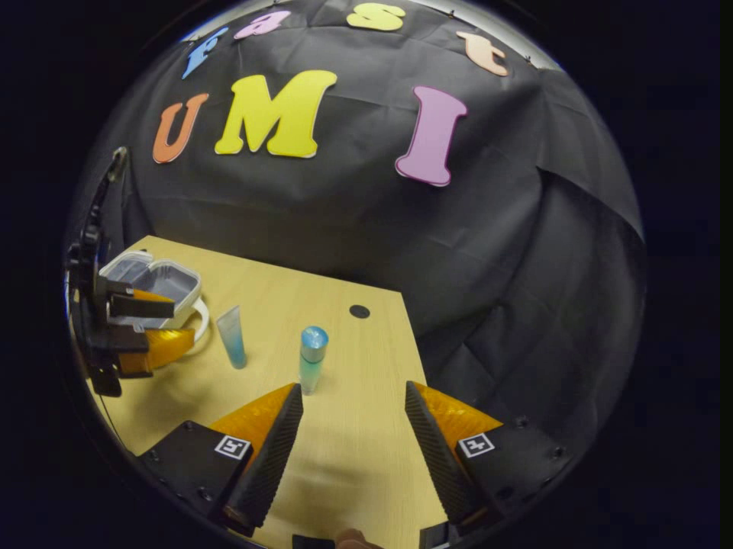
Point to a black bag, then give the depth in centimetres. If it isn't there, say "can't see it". can't see it
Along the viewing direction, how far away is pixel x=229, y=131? 56.7cm
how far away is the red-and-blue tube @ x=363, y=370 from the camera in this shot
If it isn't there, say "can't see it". can't see it
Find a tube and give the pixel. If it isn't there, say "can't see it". x=232, y=337
